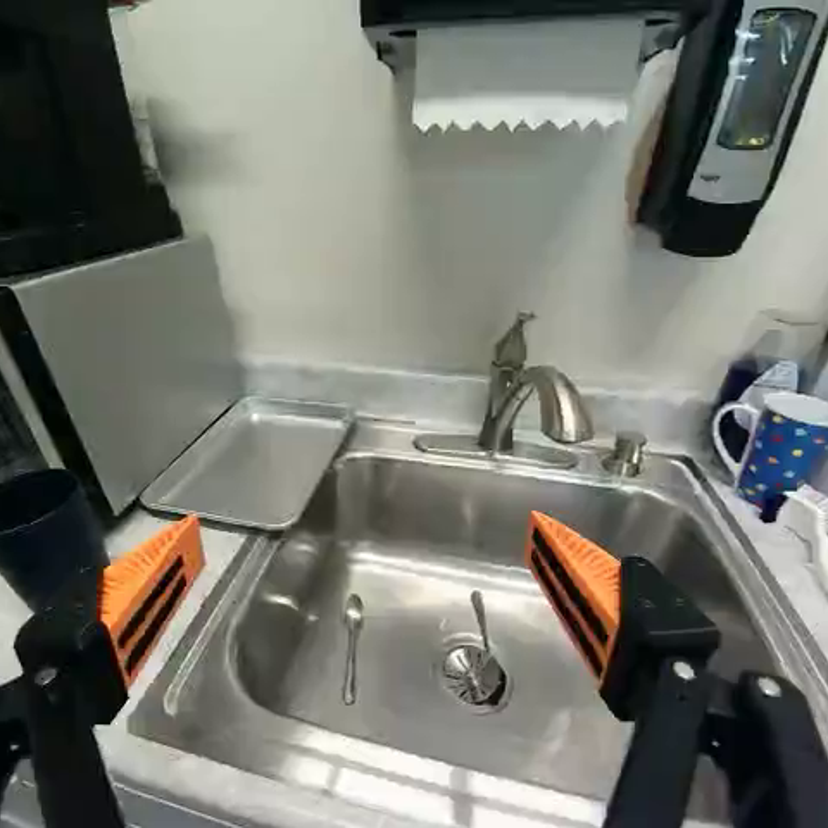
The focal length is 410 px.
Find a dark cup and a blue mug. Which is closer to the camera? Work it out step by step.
Dark cup: pixel (31, 525), depth ≈ 33.1 cm
Blue mug: pixel (796, 430), depth ≈ 49.4 cm
Compare the depths: 33.1 < 49.4
Closer: dark cup
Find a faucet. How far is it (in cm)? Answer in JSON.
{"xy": [564, 421], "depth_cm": 42.1}
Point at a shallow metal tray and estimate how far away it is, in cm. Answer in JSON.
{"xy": [254, 466], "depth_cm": 66.1}
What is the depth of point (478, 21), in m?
0.36
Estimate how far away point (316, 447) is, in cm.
70.2
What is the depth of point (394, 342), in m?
0.74
